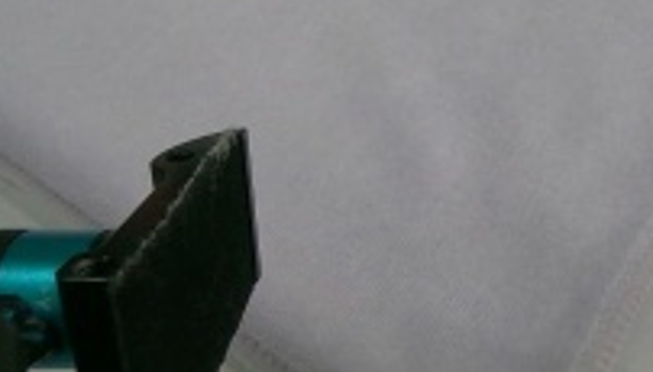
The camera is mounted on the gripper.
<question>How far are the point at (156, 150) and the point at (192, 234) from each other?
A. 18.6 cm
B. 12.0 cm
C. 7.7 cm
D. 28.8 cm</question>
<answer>B. 12.0 cm</answer>
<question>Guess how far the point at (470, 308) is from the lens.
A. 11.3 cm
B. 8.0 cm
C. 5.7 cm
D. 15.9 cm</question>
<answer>D. 15.9 cm</answer>
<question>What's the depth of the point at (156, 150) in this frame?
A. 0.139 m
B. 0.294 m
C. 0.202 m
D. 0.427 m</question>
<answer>C. 0.202 m</answer>
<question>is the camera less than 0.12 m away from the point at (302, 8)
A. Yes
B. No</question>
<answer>B. No</answer>
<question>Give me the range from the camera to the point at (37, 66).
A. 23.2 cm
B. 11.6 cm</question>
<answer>A. 23.2 cm</answer>
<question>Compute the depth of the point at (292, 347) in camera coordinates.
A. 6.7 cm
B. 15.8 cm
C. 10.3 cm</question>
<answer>B. 15.8 cm</answer>
